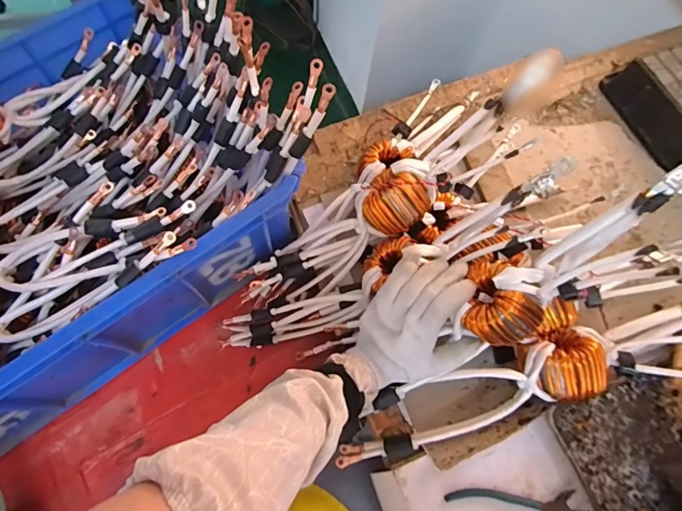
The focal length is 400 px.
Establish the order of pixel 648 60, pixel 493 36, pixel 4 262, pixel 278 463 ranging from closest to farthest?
pixel 278 463 → pixel 4 262 → pixel 648 60 → pixel 493 36

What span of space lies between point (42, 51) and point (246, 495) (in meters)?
0.62

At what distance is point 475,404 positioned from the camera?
0.52 metres

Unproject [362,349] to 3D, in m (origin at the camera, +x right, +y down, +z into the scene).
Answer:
(0.023, 0.113, 0.481)

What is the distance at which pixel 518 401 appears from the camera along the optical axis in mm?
467

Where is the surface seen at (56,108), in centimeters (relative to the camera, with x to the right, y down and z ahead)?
(-41.3, -21.3, 53.5)

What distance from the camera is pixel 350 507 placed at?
1.666 feet

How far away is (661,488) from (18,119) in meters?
0.93

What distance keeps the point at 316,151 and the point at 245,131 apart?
203 millimetres

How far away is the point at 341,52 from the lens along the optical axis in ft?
4.97

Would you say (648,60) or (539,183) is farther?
(648,60)

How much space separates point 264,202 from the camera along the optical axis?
43.4 centimetres

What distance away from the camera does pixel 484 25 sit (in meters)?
1.21

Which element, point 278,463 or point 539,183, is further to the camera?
point 539,183

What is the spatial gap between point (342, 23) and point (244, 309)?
126.8cm

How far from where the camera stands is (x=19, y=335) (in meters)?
0.40

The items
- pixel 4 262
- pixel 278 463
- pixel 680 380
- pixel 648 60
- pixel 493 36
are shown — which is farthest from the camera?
pixel 493 36

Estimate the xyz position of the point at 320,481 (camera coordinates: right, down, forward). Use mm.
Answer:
(-28, 292, 512)

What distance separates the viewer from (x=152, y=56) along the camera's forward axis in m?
0.52

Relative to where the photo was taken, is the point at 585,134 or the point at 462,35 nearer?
the point at 585,134

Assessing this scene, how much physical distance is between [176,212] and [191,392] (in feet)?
0.89

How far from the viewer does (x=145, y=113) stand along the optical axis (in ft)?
1.79

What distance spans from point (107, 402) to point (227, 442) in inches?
14.43
